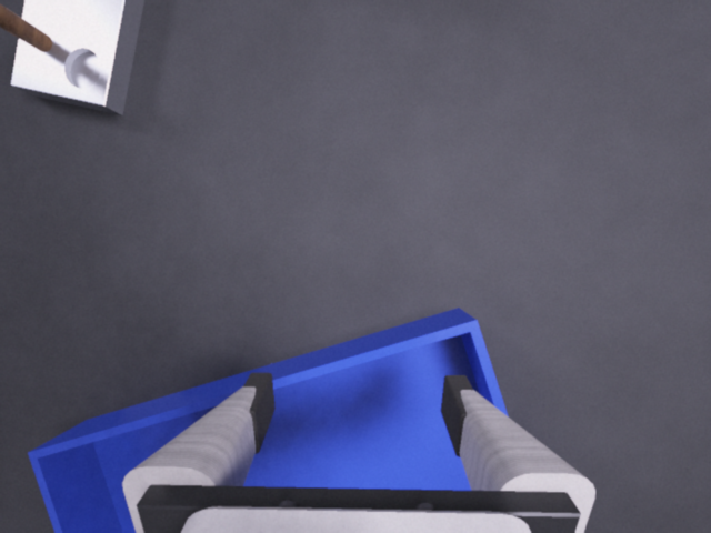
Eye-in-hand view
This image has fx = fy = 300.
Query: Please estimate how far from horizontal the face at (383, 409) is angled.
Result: 0 deg.
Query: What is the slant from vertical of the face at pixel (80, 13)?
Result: 90 deg.
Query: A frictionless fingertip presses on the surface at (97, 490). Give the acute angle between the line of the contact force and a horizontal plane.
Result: 0 deg.
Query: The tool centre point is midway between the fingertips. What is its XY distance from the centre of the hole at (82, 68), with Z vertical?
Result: 0.244 m.
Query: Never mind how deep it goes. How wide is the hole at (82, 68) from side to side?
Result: 0.024 m.
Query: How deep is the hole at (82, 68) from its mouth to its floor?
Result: 0.004 m.
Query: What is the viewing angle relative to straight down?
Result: 5 deg.
